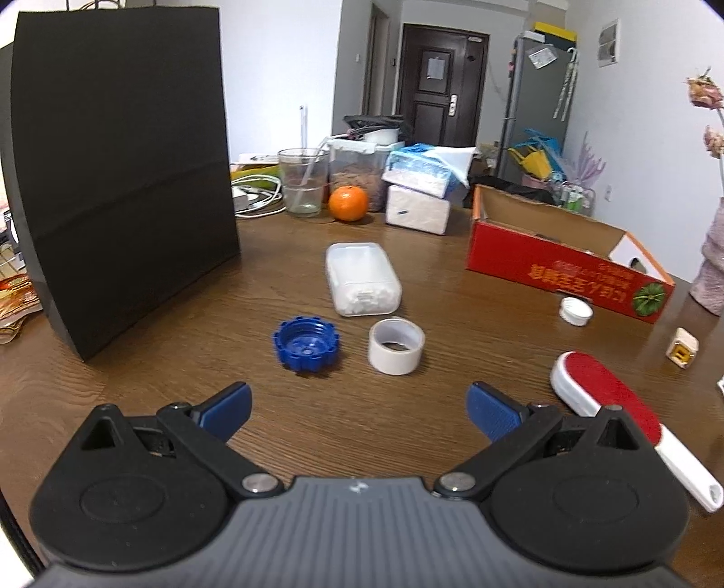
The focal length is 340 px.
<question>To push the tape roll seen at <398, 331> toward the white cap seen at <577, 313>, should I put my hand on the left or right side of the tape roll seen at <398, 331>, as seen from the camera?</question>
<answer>left</answer>
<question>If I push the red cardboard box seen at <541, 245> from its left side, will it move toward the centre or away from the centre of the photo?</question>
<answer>away from the centre</answer>
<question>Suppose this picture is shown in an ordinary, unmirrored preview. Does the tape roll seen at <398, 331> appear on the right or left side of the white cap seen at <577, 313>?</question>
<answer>left</answer>
